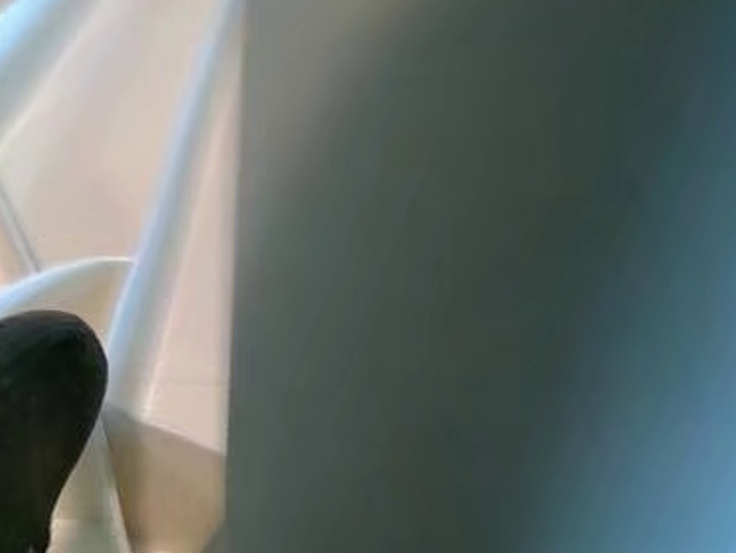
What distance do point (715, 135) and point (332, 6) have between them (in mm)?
22

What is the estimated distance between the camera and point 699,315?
0.049m

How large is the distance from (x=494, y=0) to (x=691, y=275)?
0.77 inches

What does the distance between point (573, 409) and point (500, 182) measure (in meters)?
0.017

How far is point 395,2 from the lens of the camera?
4.2 cm

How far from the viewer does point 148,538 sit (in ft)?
0.331

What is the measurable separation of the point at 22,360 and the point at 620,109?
6.2 centimetres

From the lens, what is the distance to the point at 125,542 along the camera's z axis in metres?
0.101

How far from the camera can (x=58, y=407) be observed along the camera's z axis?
0.261 feet

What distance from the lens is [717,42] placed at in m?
0.038

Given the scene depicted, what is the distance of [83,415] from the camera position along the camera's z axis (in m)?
0.086

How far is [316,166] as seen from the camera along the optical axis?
0.162ft

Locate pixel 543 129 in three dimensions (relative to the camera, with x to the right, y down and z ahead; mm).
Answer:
(9, -8, 42)

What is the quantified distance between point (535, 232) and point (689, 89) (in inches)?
0.41

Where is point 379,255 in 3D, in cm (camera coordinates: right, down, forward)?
(0.1, -0.1, 4.8)

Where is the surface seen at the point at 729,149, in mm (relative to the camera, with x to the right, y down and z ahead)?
(18, -6, 42)

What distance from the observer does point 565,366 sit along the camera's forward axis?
0.050m
